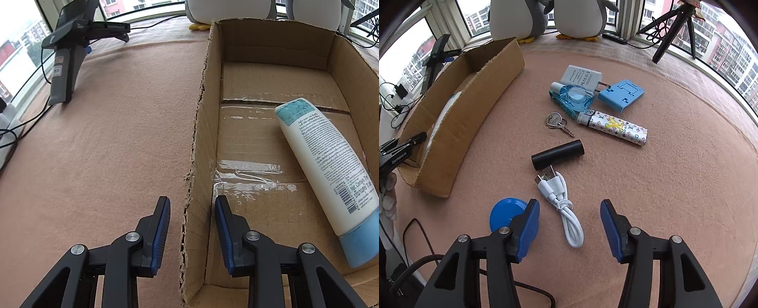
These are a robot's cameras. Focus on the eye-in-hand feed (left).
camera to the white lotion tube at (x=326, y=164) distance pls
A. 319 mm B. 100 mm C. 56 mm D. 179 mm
B
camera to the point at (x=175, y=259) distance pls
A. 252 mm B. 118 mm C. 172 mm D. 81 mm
B
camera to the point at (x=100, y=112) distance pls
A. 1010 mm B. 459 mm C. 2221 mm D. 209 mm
D
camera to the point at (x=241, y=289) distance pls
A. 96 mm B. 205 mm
A
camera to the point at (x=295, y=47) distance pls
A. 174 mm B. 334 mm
A
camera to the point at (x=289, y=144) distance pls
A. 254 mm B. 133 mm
B
